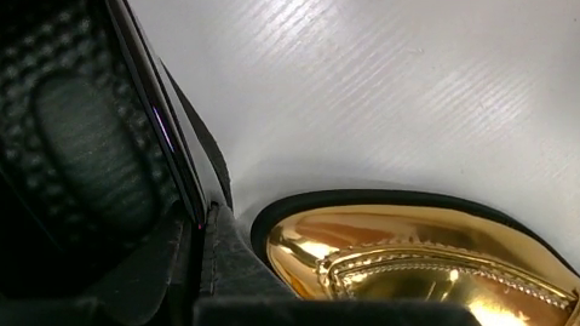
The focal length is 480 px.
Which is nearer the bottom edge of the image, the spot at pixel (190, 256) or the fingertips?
the spot at pixel (190, 256)
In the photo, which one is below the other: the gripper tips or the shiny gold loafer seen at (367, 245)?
the shiny gold loafer seen at (367, 245)
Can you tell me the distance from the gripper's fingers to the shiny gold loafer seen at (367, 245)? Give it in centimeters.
9
